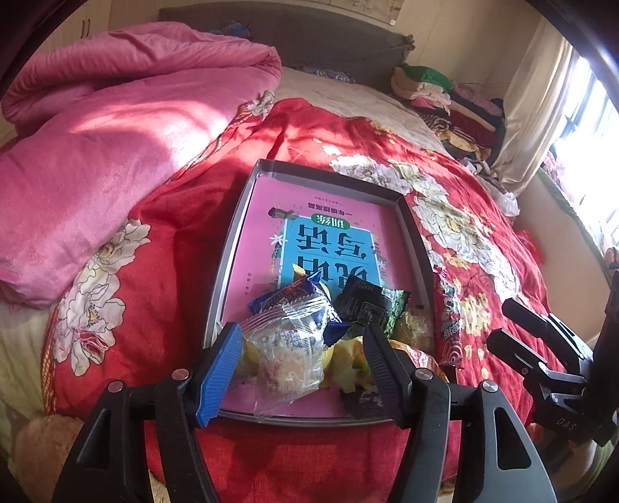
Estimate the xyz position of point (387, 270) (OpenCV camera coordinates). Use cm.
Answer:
(10.0, 0.6, 27.5)

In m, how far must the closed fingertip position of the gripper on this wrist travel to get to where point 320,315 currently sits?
0.02

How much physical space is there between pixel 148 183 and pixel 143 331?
7.07 inches

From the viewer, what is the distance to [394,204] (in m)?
0.35

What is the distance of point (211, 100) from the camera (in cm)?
36.1

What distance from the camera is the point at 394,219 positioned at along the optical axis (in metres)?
0.34

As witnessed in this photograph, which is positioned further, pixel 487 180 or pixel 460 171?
pixel 487 180

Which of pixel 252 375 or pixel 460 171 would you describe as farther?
pixel 460 171

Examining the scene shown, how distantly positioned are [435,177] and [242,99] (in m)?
0.51

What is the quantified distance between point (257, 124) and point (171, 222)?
0.30 meters

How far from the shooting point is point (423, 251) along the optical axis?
0.902 feet

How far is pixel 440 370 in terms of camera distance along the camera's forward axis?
167mm

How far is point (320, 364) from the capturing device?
0.442ft

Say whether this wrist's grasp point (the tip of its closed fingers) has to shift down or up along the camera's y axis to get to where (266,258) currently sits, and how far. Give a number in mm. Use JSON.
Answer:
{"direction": "up", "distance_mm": 41}

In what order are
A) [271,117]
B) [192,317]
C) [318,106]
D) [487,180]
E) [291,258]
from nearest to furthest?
[192,317], [291,258], [271,117], [318,106], [487,180]

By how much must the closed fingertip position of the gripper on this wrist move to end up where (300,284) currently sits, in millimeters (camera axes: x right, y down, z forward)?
(-3, -20, 57)

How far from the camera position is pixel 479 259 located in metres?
0.33

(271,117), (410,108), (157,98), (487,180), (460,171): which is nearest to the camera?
(157,98)

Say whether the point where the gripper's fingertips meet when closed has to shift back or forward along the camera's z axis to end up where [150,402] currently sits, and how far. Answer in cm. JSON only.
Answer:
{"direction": "back", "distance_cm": 6.9}

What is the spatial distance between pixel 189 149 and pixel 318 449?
1.316ft

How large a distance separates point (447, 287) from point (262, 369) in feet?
0.66

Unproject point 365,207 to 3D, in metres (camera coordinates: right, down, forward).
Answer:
(0.089, -0.084, 0.335)

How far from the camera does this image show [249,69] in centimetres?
58.7

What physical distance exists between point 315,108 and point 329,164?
12.12 inches

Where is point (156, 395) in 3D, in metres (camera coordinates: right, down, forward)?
(-0.051, 0.045, 0.061)

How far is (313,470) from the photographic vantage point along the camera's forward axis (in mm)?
139

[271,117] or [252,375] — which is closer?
[252,375]
